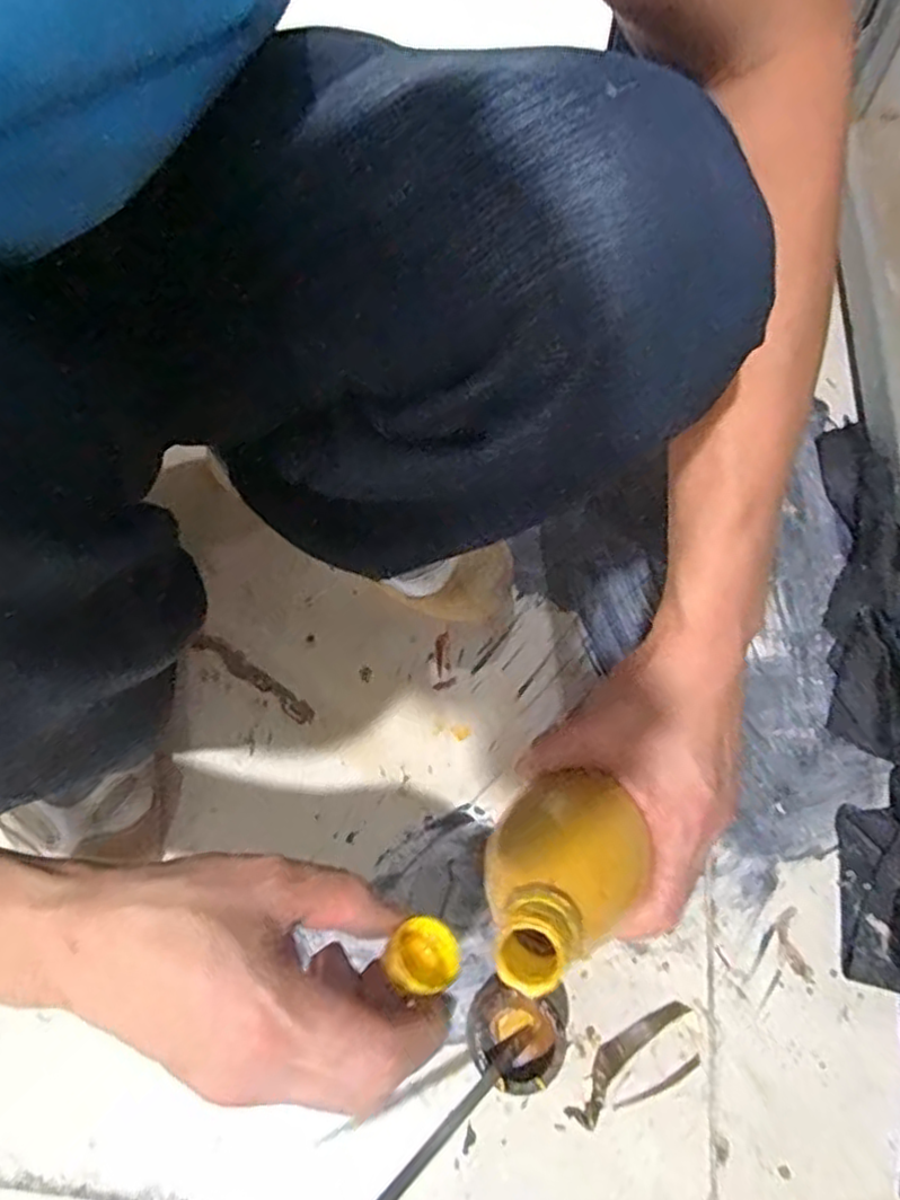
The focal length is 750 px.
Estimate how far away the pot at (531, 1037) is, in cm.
45.5
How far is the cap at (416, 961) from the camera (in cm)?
31.4
